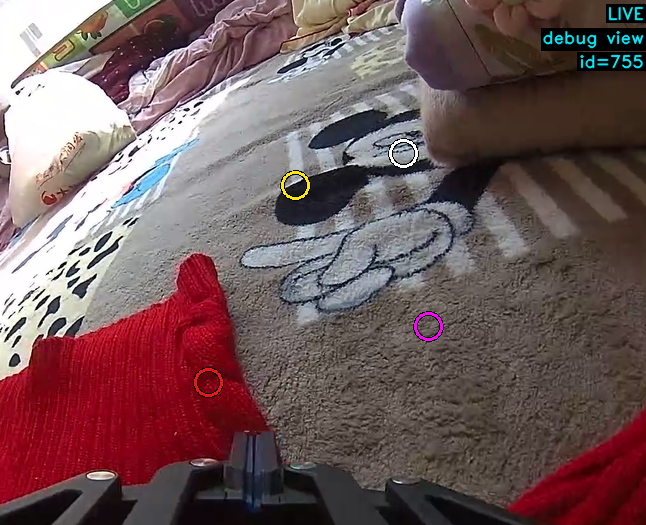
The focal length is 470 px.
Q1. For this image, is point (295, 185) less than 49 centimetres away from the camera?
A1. Yep.

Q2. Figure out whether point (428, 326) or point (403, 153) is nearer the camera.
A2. Point (428, 326).

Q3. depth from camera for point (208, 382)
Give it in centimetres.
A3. 19.6 centimetres.

